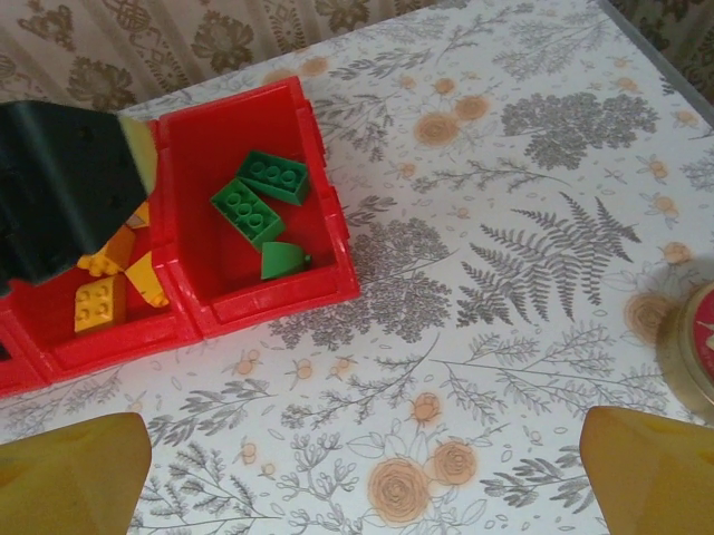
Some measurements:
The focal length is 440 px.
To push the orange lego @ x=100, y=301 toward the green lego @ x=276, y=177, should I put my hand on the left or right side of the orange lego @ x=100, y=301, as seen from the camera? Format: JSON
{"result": "left"}
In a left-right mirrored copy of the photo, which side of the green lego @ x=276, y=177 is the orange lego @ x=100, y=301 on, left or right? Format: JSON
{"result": "right"}
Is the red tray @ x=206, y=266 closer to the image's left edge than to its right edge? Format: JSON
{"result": "yes"}
